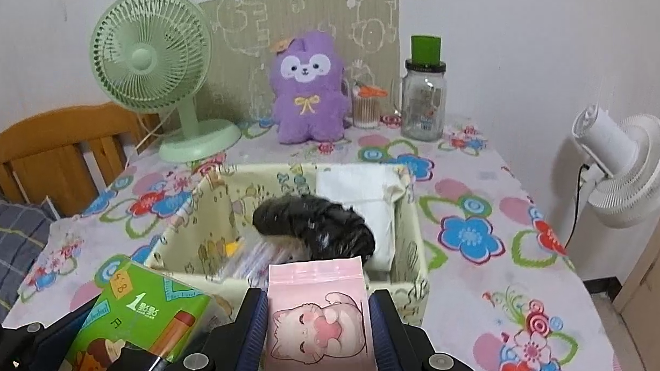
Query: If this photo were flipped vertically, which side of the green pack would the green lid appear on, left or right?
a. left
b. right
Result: b
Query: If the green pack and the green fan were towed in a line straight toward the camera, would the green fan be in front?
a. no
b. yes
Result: a
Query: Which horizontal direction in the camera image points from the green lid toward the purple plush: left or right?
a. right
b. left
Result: b
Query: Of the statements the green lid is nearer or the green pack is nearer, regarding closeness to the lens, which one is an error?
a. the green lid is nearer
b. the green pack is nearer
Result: a
